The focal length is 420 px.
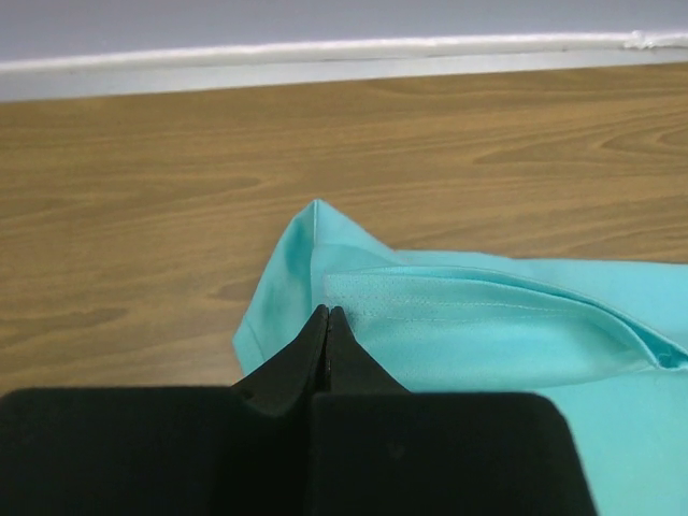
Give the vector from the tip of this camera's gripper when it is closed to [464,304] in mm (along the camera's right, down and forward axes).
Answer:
(73, 5, 87)

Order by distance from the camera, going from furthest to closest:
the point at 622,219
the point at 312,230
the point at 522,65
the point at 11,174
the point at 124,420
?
the point at 522,65, the point at 622,219, the point at 11,174, the point at 312,230, the point at 124,420

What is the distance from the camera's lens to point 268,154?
0.283 metres

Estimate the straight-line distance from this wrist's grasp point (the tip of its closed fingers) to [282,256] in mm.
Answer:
103

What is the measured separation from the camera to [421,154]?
29.1 cm

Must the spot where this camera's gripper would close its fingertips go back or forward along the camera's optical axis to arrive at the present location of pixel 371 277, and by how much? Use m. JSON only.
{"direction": "forward", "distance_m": 0.055}

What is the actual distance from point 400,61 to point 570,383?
0.808 ft

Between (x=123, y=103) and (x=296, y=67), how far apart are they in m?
0.121

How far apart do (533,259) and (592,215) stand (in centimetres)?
6.0

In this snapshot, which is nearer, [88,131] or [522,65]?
[88,131]

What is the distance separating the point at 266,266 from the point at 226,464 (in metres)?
0.234

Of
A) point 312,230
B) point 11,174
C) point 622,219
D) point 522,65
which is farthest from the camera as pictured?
point 522,65

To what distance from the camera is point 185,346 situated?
0.251 metres

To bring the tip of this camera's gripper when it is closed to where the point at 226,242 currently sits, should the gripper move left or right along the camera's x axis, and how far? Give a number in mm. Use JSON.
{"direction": "left", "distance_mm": 70}

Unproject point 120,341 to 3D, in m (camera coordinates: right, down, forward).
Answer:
(-0.134, 0.046, 0.249)

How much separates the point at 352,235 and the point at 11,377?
213 mm

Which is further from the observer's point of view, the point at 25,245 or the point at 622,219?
the point at 622,219

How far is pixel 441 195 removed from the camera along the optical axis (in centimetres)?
28.5

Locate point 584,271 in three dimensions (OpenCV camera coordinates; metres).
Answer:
(0.155, 0.005, 0.273)

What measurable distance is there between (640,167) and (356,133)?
0.208 meters

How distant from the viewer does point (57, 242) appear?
259mm

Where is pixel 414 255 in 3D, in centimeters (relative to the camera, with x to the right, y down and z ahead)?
(4.3, -0.5, 27.1)

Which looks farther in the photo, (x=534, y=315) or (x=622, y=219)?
(x=622, y=219)

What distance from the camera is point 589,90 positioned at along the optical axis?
31.4 centimetres

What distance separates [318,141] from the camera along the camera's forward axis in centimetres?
28.7

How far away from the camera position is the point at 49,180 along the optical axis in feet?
0.878

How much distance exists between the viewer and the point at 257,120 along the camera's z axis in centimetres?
28.7
